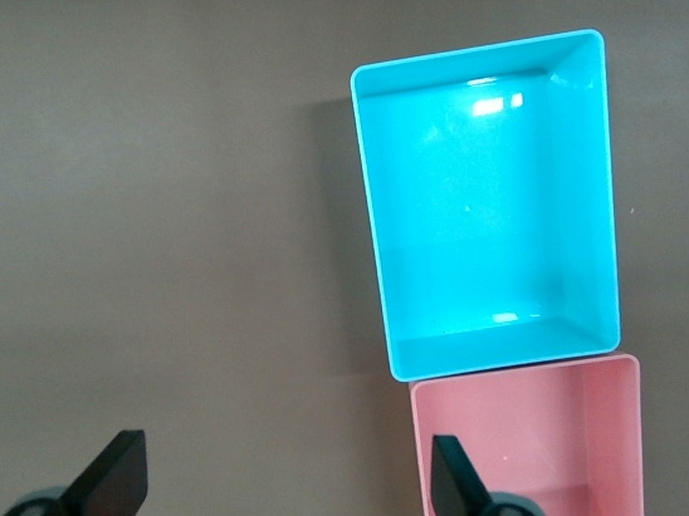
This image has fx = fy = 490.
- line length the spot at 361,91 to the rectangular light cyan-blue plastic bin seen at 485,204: 0.20 metres
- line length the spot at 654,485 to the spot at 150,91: 0.80 metres
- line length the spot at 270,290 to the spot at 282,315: 0.03 metres
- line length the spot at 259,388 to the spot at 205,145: 0.30 metres
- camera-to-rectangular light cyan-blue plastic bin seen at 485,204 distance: 0.58 metres
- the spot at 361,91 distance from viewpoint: 0.53 metres
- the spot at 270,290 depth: 0.59 metres
